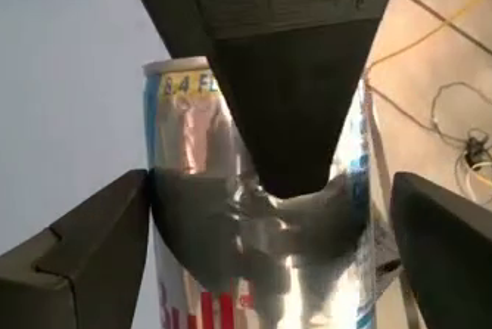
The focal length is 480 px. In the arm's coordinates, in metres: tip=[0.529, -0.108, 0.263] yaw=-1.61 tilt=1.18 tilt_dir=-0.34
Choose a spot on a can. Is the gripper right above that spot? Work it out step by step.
Can: at (264, 257)
Spot straight below the gripper: (282, 191)
Offset right in the image ≈ -0.008 m
Offset up in the image ≈ -0.019 m
Image right, in the arm's axes = (cos(yaw), sin(yaw)) = (cos(-1.61), sin(-1.61)) = (-0.039, -0.999)
Image up, in the arm's axes = (-sin(yaw), cos(yaw)) = (0.999, -0.039)
Move = offset right × image right + offset up × image up = -0.008 × (-0.039, -0.999) + (-0.019) × (0.999, -0.039) = (-0.019, 0.009) m
Target = tip + move = (0.529, -0.108) + (-0.019, 0.009) = (0.510, -0.099) m
Length of the move = √((-0.019)² + 0.009²) = 0.021 m
Lined up (within 0.02 m)? 0.021 ≥ 0.02, so no
